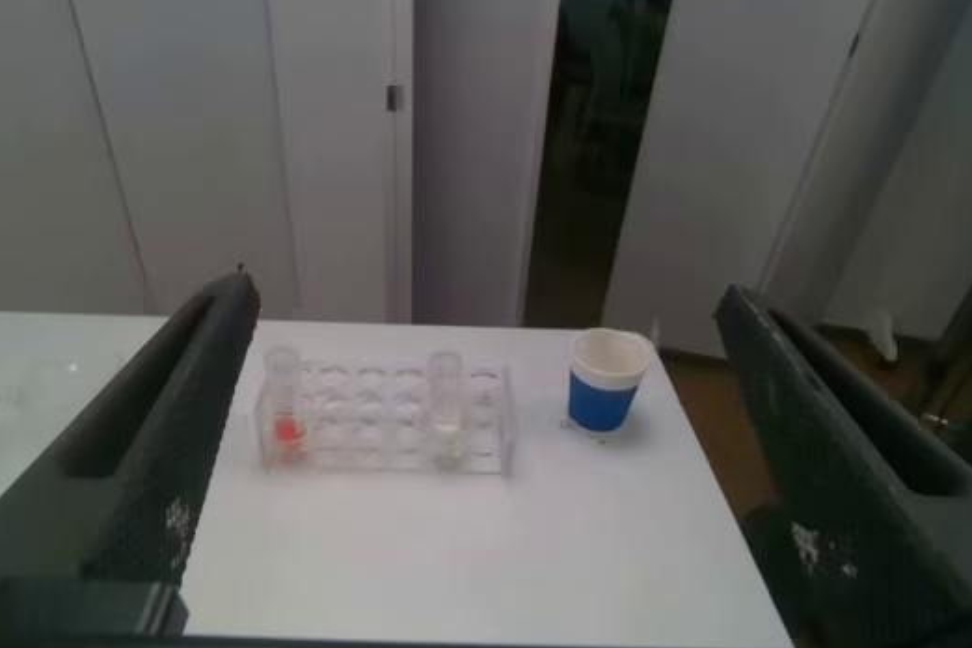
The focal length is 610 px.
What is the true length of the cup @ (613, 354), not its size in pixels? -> Roughly 4.0 inches.
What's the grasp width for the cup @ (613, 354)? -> Roughly 2.5 inches.
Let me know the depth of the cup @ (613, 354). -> Roughly 23.9 inches.
